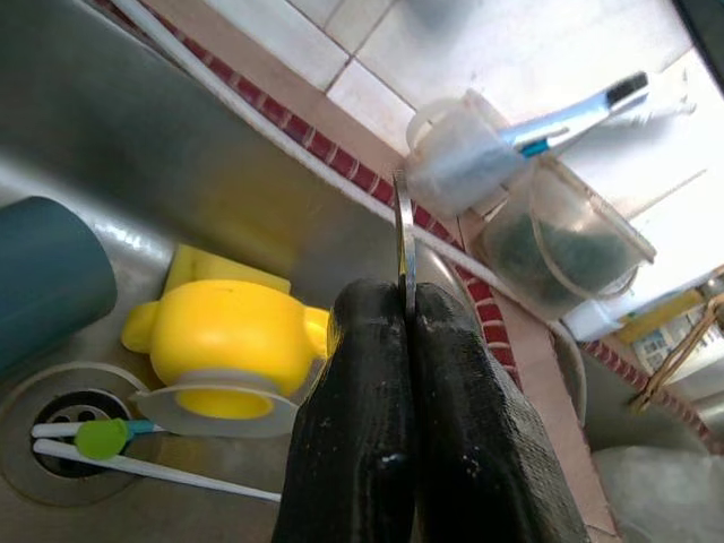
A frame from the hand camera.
d(the spot at column 656, row 135, the spot at column 257, row 438) (centimeters)	41.0
d(the spot at column 470, row 39, the spot at column 429, row 208) (centimeters)	12.8
d(the spot at column 619, row 42, the spot at column 317, row 286) (centimeters)	29.6
the spot at column 317, row 286 camera distance (centimeters)	37.5
distance camera to the spot at column 470, row 39 (centimeters)	33.2
